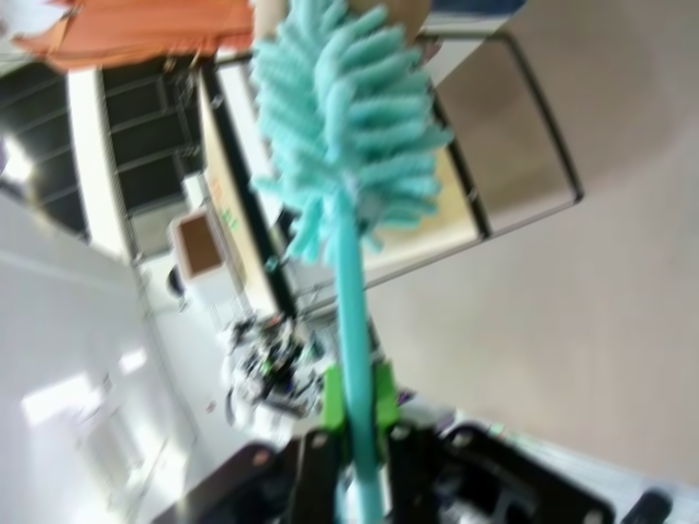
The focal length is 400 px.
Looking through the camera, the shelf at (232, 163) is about 0.27 m away.
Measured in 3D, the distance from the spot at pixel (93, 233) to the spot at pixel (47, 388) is 3.75 m.
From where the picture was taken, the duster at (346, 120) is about 0.14 m away.
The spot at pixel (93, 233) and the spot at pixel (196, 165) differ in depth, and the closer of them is the spot at pixel (93, 233).
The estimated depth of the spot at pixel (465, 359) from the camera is 0.72 m.
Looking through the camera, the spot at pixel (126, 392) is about 3.50 m away.
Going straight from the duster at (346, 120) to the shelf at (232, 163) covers 0.15 m.
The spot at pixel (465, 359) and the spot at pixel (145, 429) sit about 4.05 m from each other.
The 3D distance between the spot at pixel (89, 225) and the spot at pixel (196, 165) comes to 1.94 m.
